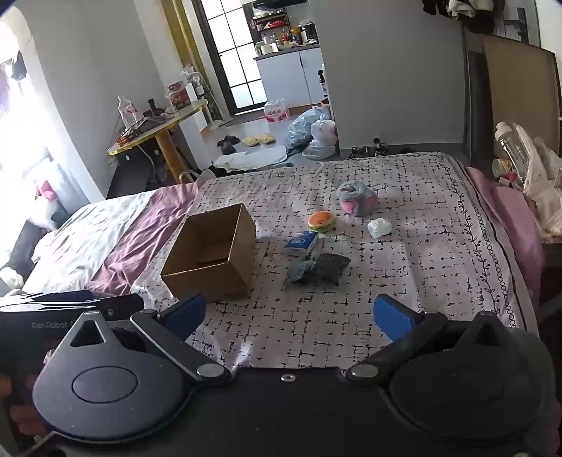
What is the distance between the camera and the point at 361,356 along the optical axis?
0.356 m

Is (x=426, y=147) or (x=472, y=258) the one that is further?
(x=426, y=147)

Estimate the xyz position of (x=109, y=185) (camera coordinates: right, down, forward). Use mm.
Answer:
(-1327, -346, 1594)

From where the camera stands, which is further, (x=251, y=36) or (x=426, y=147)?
(x=251, y=36)

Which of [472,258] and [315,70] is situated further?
[315,70]

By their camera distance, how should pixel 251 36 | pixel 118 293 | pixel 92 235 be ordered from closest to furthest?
1. pixel 118 293
2. pixel 92 235
3. pixel 251 36

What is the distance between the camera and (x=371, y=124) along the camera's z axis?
157.9cm

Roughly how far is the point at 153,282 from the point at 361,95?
5.064 feet

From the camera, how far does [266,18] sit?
232.0 cm

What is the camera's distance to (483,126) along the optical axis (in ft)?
1.964

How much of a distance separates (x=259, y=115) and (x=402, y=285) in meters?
3.170

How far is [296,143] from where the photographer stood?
1895 millimetres

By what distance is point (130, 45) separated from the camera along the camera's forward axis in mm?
1288

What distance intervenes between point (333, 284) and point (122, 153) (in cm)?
170.5

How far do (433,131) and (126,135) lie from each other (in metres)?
1.826

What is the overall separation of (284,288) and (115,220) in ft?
2.944

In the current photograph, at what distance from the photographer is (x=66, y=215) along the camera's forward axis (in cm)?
189.0

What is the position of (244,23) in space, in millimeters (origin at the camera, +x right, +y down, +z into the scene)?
(-552, -2597, 2462)

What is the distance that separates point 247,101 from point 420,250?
3424 mm

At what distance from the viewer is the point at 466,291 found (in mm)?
373

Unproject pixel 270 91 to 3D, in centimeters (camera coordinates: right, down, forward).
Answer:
(-20.2, -157.0, 264.7)

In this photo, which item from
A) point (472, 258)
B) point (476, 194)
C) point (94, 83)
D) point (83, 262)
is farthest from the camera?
point (94, 83)

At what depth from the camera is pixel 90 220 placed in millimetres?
1046
